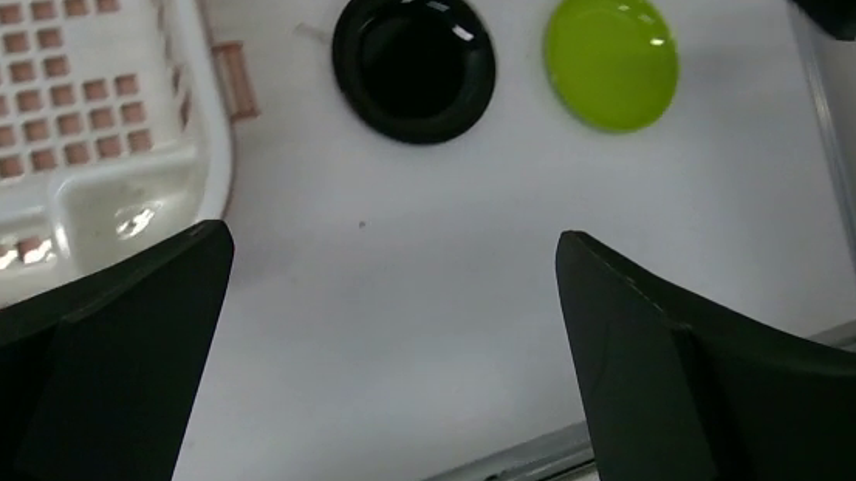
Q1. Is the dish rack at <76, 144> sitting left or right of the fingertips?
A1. From the hand's current position, the dish rack is to the left.

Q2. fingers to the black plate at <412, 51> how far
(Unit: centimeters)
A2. The separation between the fingertips and the black plate at <412, 51> measures 40.3 centimetres.

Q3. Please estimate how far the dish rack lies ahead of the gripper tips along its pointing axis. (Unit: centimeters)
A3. Along where the gripper points, the separation between its tips and the dish rack is 21.0 centimetres.

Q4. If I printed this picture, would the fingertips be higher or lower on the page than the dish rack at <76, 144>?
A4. The fingertips are lower in the picture.

